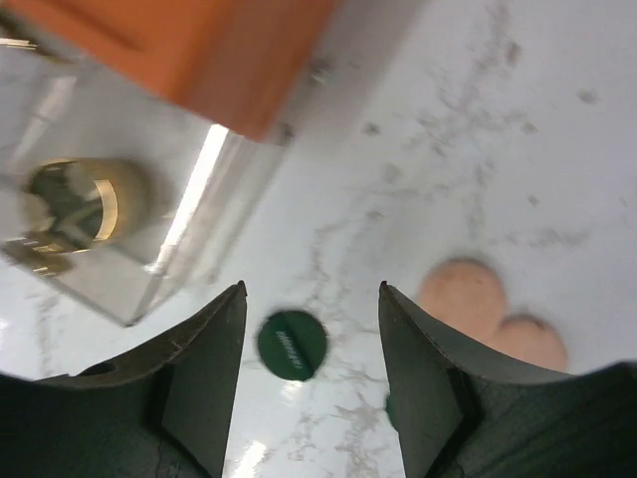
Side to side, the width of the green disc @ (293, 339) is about 1.9 in.
